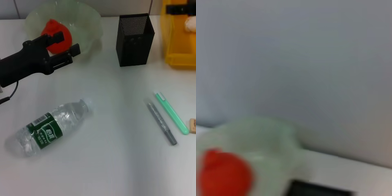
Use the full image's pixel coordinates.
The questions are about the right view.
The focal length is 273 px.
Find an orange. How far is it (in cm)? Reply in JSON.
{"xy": [222, 174], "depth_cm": 40.2}
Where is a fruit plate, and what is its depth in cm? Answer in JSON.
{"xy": [264, 135], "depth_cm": 48.1}
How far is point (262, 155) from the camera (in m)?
0.484
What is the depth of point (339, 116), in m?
0.407
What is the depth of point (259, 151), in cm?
49.1
